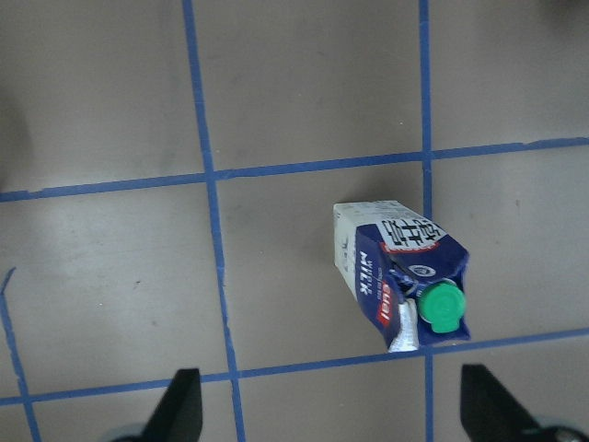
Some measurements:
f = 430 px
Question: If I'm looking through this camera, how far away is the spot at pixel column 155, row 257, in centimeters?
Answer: 47.5

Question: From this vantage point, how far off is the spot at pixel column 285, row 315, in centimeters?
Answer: 50.2

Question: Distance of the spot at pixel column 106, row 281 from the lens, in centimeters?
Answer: 47.7

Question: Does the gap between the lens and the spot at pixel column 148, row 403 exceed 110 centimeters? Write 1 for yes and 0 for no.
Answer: 0

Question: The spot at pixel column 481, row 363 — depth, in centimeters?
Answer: 53.5

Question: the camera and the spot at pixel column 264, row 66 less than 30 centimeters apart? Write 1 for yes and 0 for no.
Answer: 0

